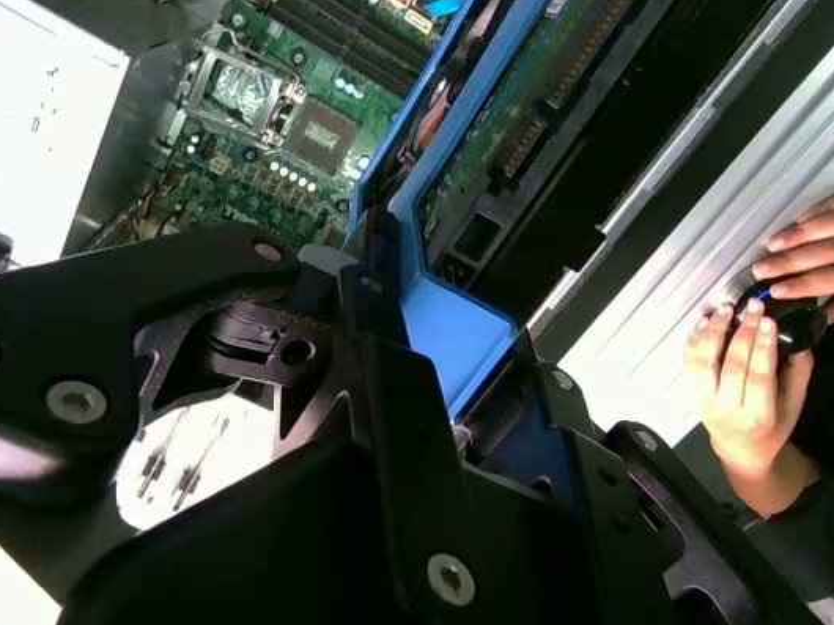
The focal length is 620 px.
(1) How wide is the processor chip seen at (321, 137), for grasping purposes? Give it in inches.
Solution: 1.6 inches
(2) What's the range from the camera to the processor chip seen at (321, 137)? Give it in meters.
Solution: It's 0.430 meters away.
